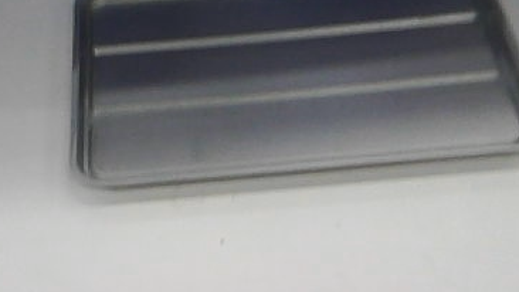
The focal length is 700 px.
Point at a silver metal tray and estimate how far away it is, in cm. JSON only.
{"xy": [366, 61], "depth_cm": 37.8}
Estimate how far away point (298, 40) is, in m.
0.39
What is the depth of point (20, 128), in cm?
37.1
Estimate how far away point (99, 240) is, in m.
0.33
